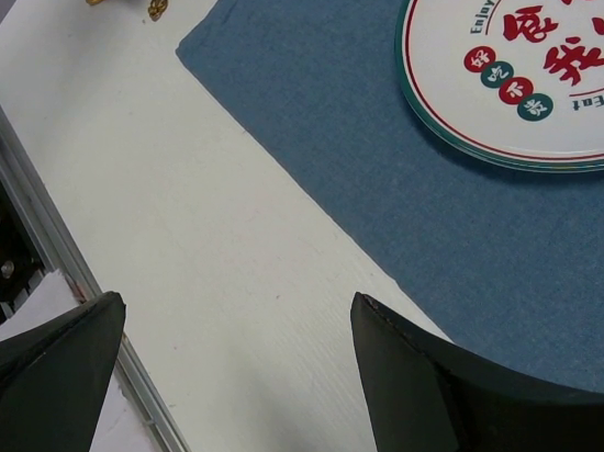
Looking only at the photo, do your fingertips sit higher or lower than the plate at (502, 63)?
lower

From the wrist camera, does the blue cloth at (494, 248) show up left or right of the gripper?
right

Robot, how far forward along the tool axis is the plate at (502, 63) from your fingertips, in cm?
roughly 19 centimeters

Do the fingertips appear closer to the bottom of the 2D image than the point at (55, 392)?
no

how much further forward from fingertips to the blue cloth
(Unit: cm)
roughly 9 centimeters

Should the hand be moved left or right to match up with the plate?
right

